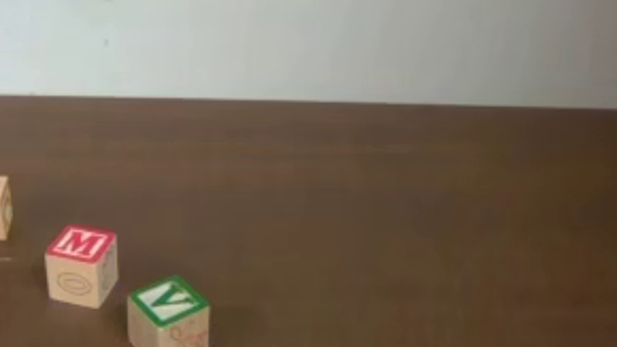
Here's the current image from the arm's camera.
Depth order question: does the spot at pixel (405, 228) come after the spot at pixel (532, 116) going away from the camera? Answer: nope
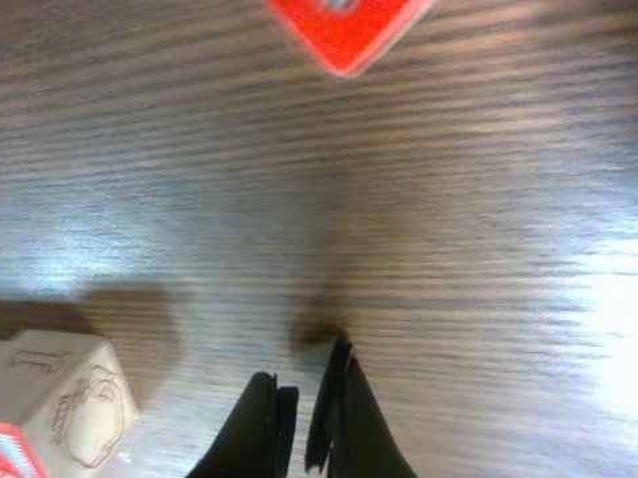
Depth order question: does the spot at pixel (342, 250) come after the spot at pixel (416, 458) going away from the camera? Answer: nope
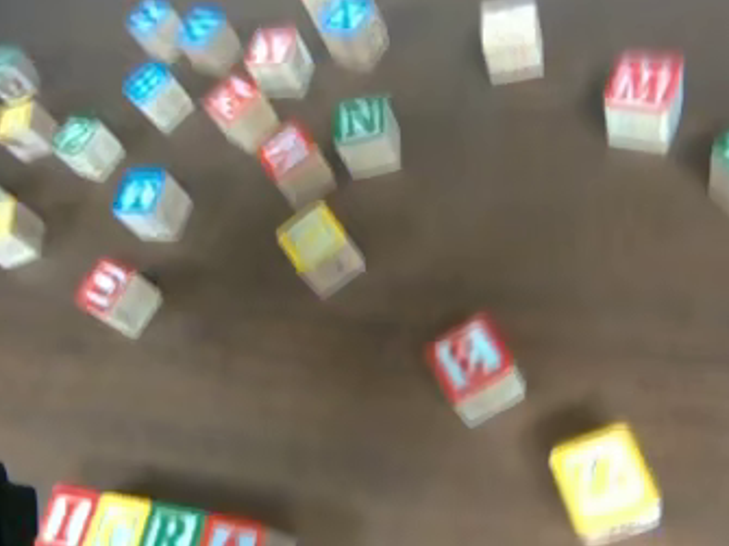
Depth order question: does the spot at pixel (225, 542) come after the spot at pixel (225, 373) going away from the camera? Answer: nope
